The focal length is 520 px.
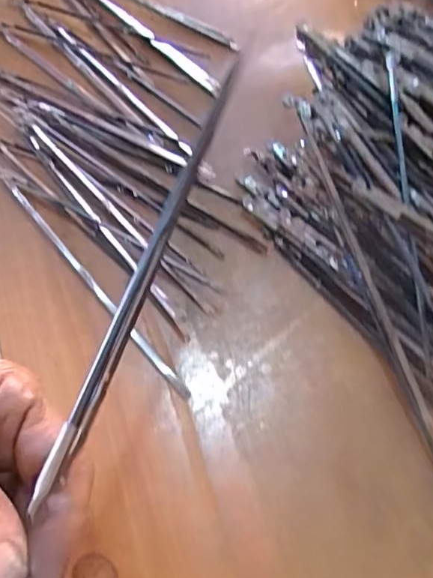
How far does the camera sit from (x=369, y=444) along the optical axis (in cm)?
26.6

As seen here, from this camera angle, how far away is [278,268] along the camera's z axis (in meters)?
0.314

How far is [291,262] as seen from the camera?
1.028 ft

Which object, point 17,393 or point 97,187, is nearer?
point 17,393

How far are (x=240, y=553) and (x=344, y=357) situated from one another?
114 millimetres

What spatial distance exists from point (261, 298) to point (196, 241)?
0.175 ft

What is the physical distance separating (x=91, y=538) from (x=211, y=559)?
58mm

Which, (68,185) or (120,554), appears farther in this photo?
(68,185)

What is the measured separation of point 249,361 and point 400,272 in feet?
0.313

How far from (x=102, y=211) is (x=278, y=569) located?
0.219 m

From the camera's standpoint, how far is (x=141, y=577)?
0.234 m

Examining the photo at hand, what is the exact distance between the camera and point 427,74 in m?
0.297

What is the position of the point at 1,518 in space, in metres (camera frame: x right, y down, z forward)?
(-0.065, 0.069, 0.150)

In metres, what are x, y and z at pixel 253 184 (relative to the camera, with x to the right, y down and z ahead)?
(0.023, -0.067, 0.334)

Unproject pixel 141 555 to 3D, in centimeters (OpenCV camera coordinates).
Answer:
(-3.6, 12.6, 23.8)

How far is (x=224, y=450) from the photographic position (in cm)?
26.2

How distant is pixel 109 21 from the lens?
0.393 m

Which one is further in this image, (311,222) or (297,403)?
(311,222)

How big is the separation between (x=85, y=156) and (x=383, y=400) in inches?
9.25

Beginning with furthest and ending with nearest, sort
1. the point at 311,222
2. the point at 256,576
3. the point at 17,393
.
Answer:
the point at 311,222
the point at 256,576
the point at 17,393

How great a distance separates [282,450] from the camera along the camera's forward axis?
0.263 metres

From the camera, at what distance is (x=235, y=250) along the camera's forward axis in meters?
0.319

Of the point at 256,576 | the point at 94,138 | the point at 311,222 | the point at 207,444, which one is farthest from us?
the point at 94,138
